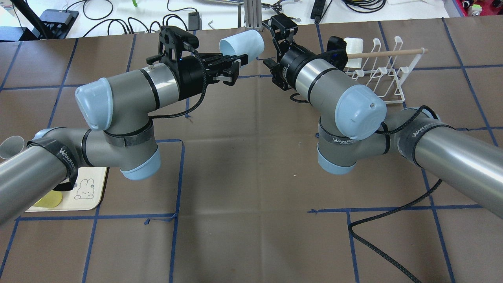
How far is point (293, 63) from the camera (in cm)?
50.4
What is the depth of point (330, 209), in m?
0.777
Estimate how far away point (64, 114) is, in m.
0.960
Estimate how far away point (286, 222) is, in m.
0.772
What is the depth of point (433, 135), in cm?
41.9
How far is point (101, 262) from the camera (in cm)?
75.2
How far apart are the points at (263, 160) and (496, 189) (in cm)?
59.1
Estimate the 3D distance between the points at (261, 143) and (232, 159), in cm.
10.6
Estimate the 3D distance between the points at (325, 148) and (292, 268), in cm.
38.7
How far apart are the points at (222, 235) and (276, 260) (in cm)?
16.1
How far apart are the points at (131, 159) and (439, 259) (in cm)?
78.7
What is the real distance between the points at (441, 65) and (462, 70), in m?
0.070
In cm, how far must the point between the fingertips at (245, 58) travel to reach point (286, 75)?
13.1
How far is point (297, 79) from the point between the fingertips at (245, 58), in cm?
16.6
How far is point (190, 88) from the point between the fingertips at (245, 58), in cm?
16.7
